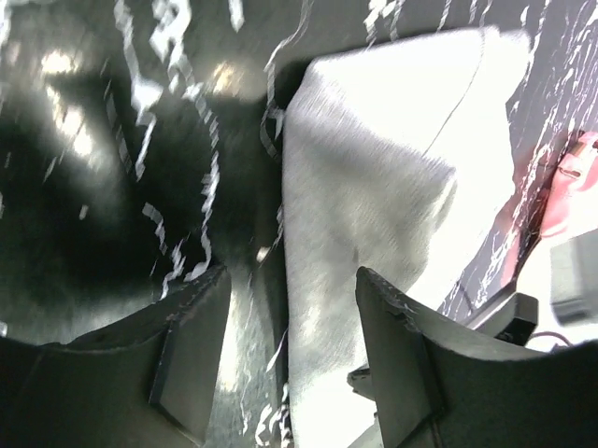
Operator: Estimate the camera's range to the spot at pixel 353,130. Report lengths in inches. Answer in JSON.
Robot: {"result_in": 5.4}
Operator: Does the napkin seen at 374,187 sit beyond the 10 inches mark from the camera? Answer in JSON.
Robot: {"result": false}
Operator: Which is further off, the spot at pixel 157,386 or the spot at pixel 127,258? Answer in JSON.
Robot: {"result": "spot at pixel 127,258"}
Operator: Where along the depth axis is the spot at pixel 402,371, counting from the camera in inches? Answer in JSON.
Robot: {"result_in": 3.7}
Operator: Which is further into the scene, the spot at pixel 576,203 or the spot at pixel 327,233? Answer in JSON.
Robot: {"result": "spot at pixel 576,203"}
Operator: Tell me how far into the scene the spot at pixel 151,120 sits, measured from the camera. Report lengths in inches. Answer in JSON.
Robot: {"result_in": 4.3}
Operator: What is the Euclidean distance between the napkin seen at 374,187 and the spot at pixel 127,258 in inches? Answer in JSON.
Robot: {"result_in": 3.6}
